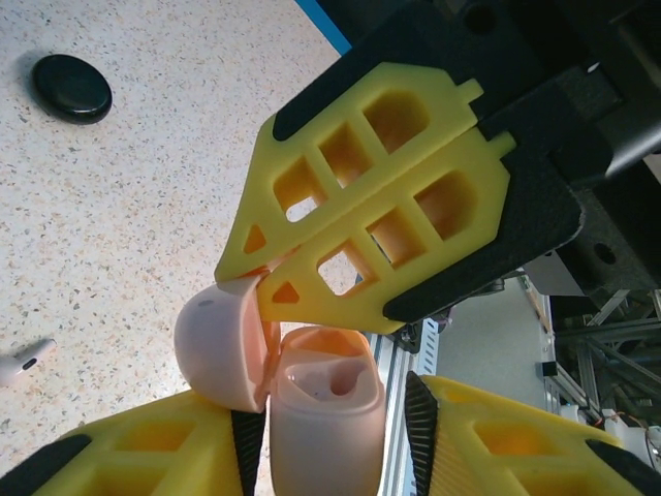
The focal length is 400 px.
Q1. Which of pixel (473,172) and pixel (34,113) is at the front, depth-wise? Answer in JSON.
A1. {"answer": "pixel (473,172)"}

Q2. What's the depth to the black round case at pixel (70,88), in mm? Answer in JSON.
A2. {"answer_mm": 272}

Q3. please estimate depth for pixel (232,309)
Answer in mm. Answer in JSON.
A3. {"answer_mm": 72}

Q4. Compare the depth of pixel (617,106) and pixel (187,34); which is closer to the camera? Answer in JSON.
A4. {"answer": "pixel (617,106)"}

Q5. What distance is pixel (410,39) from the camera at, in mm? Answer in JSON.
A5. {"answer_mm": 73}

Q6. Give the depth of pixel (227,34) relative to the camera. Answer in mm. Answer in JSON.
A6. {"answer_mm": 427}

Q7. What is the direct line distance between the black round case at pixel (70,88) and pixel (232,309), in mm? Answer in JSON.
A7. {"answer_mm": 283}

